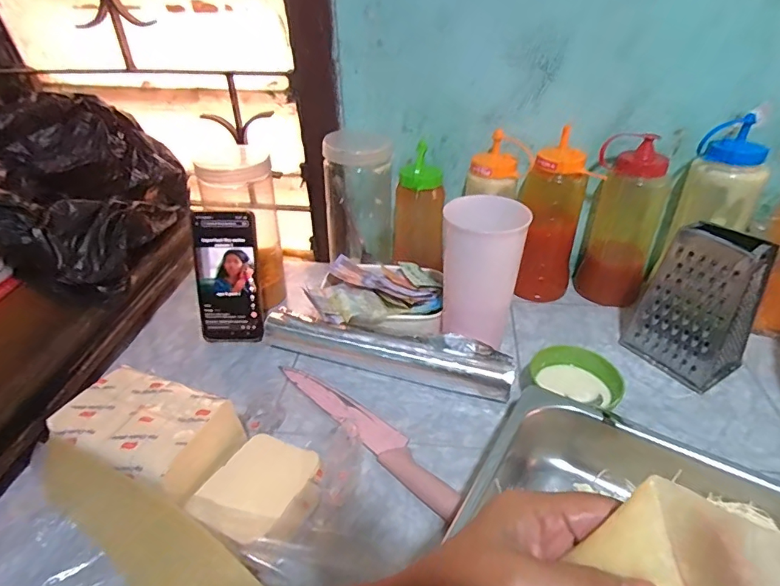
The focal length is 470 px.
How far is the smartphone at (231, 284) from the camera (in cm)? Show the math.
Edge pixels: (221, 210), (234, 341)
Real size across the line of sight ≈ 16.3 cm
Apparent size = √((234 - 221)² + (341 - 210)²) = 132 px
Depth = focal length · real size / apparent size = 470 · 16.3 / 132 = 58.0 cm
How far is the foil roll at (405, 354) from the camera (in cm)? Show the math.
Edge pixels: (266, 318), (515, 378)
Real size across the line of sight ≈ 30.6 cm
Apparent size = √((515 - 266)² + (378 - 318)²) = 256 px
Depth = focal length · real size / apparent size = 470 · 30.6 / 256 = 56.2 cm
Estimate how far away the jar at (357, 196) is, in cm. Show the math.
Edge pixels: (357, 131), (359, 261)
Real size across the line of sight ≈ 18.6 cm
Apparent size = √((359 - 357)² + (261 - 131)²) = 130 px
Depth = focal length · real size / apparent size = 470 · 18.6 / 130 = 67.2 cm
